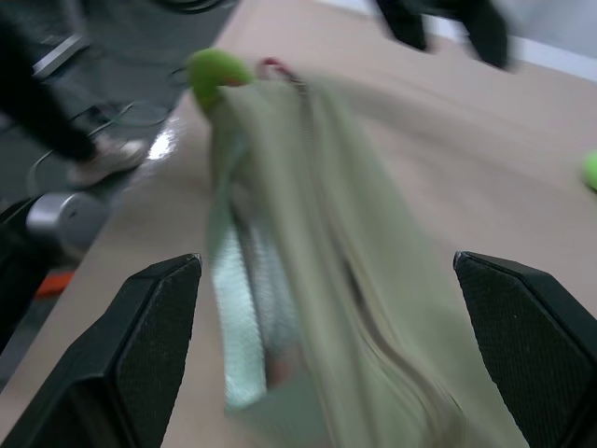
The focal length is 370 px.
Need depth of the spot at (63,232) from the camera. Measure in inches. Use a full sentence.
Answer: The z-distance from the camera to the spot at (63,232) is 15.3in.
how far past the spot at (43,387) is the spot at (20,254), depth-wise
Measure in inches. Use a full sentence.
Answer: With the spot at (43,387) set to zero depth, the spot at (20,254) sits at 12.5in.
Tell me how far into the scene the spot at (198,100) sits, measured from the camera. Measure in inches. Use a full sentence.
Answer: The distance between the camera and the spot at (198,100) comes out to 9.8in.
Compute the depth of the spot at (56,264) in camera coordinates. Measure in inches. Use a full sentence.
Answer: Looking through the camera, the spot at (56,264) is about 15.8in away.
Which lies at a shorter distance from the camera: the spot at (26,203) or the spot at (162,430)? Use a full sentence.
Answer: From the camera's viewpoint, the closer of the spot at (26,203) and the spot at (162,430) is the spot at (162,430).
